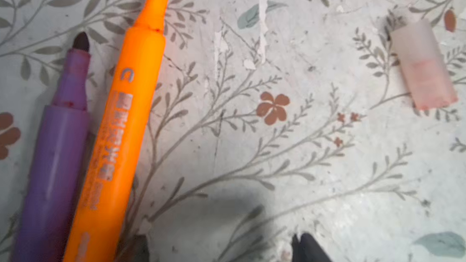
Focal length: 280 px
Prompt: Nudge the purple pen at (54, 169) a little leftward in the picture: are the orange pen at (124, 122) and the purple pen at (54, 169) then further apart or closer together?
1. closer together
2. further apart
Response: 2

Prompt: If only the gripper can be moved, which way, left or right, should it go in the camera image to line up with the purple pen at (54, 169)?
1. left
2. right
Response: 1

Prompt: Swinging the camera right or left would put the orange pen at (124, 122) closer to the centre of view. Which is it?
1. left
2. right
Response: 1

